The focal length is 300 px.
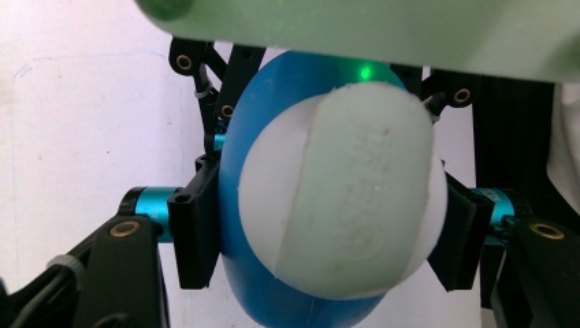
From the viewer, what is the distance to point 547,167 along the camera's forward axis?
0.378 meters

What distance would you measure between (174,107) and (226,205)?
252mm

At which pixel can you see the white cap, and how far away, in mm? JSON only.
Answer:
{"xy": [338, 190], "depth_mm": 57}

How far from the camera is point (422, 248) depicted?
6.6 centimetres

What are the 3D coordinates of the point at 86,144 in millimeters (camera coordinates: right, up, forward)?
(-212, 21, 308)

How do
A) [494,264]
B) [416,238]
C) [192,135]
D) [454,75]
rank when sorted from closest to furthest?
1. [416,238]
2. [454,75]
3. [192,135]
4. [494,264]

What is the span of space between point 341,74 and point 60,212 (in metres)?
0.351

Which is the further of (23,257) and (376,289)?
(23,257)

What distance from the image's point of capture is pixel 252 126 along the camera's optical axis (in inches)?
3.26

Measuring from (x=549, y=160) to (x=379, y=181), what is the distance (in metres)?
0.449

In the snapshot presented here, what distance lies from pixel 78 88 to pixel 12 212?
0.147 meters

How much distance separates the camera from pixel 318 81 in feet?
0.249

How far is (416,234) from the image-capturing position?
61 millimetres

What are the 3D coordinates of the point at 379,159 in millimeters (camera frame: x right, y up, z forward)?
(17, 1, 56)

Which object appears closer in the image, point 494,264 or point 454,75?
point 454,75

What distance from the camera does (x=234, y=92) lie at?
15.8cm

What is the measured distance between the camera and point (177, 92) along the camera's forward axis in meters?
0.307

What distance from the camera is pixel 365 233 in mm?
59
